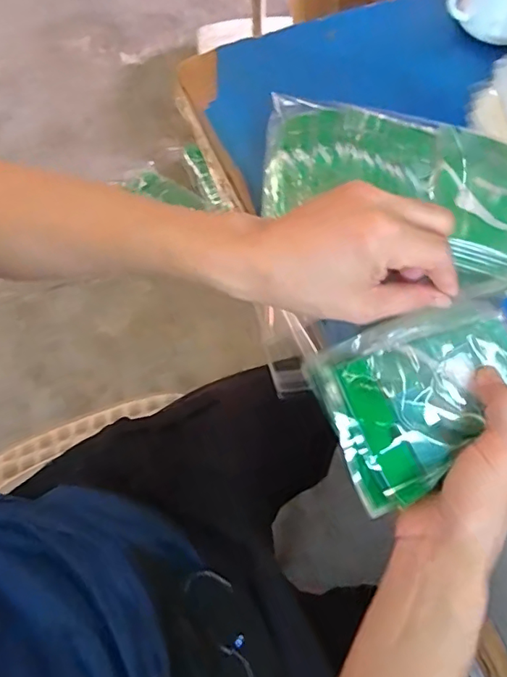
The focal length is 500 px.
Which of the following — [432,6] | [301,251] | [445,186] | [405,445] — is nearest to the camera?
[301,251]

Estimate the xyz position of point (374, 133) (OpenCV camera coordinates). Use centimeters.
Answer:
(11.9, -20.2, 46.9)

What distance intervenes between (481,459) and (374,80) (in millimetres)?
495

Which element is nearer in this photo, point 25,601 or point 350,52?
point 25,601

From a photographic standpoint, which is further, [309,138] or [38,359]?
[38,359]

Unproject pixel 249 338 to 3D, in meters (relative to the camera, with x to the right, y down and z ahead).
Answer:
(-0.007, -0.005, 1.221)

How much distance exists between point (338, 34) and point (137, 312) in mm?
852

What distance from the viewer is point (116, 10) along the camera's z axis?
1.660 metres

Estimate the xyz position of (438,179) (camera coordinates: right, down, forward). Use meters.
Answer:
(0.178, -0.153, 0.457)

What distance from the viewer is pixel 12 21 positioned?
5.228ft

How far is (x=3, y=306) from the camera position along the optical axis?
130.9cm

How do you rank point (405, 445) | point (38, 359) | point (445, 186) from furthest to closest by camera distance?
point (38, 359) > point (445, 186) > point (405, 445)

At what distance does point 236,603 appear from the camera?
517mm

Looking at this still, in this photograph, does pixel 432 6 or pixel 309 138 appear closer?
pixel 309 138

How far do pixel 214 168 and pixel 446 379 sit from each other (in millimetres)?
363

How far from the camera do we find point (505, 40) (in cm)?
54.1

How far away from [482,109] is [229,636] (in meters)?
0.603

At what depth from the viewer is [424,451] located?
0.321 metres

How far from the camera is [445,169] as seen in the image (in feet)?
1.488

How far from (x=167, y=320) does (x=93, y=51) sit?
100.5cm

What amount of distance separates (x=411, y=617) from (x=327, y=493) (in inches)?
30.97

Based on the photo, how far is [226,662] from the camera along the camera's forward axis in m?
0.464

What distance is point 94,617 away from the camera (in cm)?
38.7
